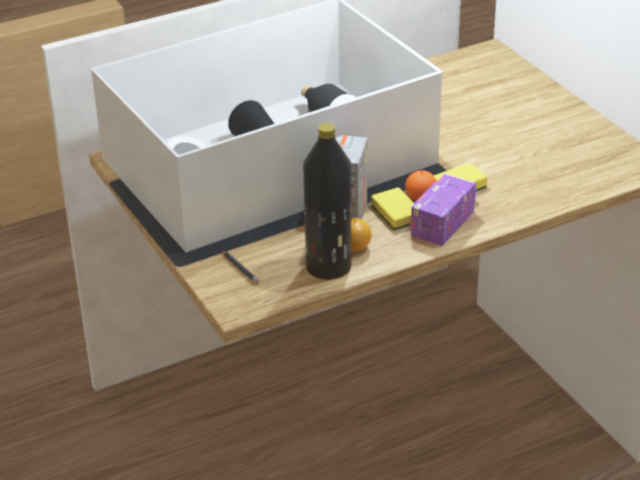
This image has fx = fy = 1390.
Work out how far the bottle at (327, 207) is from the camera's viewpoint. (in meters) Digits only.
2.5

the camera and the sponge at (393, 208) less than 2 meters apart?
No

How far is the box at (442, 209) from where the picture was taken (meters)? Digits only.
2.7

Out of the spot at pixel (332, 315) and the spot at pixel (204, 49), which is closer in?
spot at pixel (204, 49)

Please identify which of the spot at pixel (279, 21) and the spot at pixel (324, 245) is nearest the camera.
spot at pixel (324, 245)

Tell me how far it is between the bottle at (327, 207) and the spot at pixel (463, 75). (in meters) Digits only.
0.9

